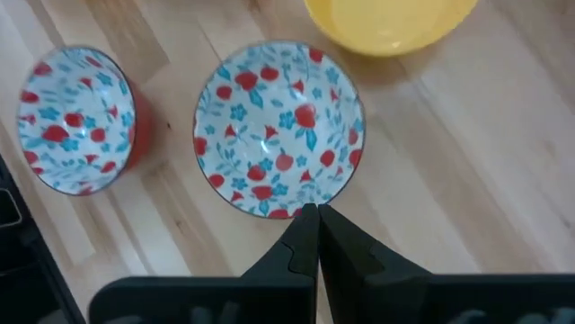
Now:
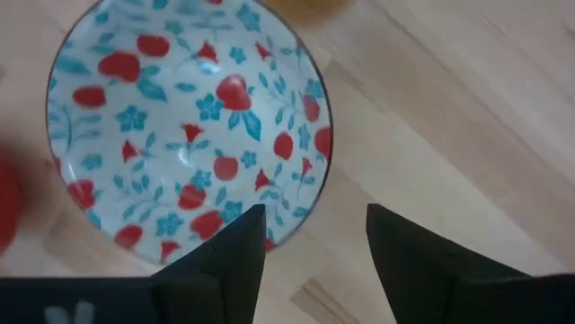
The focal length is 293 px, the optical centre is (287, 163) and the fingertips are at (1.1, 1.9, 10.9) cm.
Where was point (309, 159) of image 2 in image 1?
[342, 167]
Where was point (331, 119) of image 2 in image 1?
[363, 144]
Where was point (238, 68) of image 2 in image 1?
[314, 101]
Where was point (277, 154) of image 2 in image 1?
[321, 162]
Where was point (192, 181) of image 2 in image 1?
[260, 163]
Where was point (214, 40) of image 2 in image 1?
[305, 80]
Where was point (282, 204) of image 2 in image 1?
[316, 192]
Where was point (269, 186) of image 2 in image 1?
[310, 181]
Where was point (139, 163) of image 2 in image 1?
[232, 141]
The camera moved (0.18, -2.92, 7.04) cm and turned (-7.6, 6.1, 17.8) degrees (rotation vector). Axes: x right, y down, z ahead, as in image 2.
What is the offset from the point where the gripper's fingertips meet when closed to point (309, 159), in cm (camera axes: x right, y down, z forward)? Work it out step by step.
In image 1: (342, 167)
Lens distortion: small
With the camera's turn undone = (342, 167) rotated by (7.6, -6.1, -17.8) degrees = (304, 117)
Parallax in y = 117 - 159 = -42 px
Pixels from centre = 117 - 163 = -46 px
Depth = (focal length * move down - pixels from centre * move ahead) / parallax = (293 * (-2.92) - (-46) * 7.04) / (-42) = (-855.56 - (-323.84)) / (-42) = -531.72 / (-42) = 12.7 cm
Right of the camera = (x - centre x) * depth / focal length = (309 - 287) * 12.7 / 293 = 1.0 cm
Down from the camera = (y - centre y) * depth / focal length = (159 - 163) * 12.7 / 293 = -0.2 cm
Offset = (right, down, depth) - fingertips = (1.0, -0.2, 12.7) - (1.1, 1.9, 10.9) = (-0.1, -2.1, 1.8) cm
Would the fingertips close on that exact spot? no
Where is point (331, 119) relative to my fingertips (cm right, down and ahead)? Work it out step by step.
In image 1: (363, 144)
Lens distortion: small
With the camera's turn undone = (363, 144) rotated by (7.6, -6.1, -17.8) degrees = (317, 88)
Parallax in y = 88 - 119 = -31 px
Pixels from centre = 88 - 163 = -75 px
Depth = (focal length * move down - pixels from centre * move ahead) / parallax = (293 * (-2.92) - (-75) * 7.04) / (-31) = (-855.56 - (-528)) / (-31) = -327.56 / (-31) = 10.6 cm
Right of the camera = (x - centre x) * depth / focal length = (331 - 287) * 10.6 / 293 = 1.6 cm
Down from the camera = (y - centre y) * depth / focal length = (119 - 163) * 10.6 / 293 = -1.6 cm
Offset = (right, down, depth) - fingertips = (1.6, -1.6, 10.6) - (1.1, 1.9, 10.9) = (0.5, -3.5, -0.3) cm
Would the fingertips close on that exact spot? no
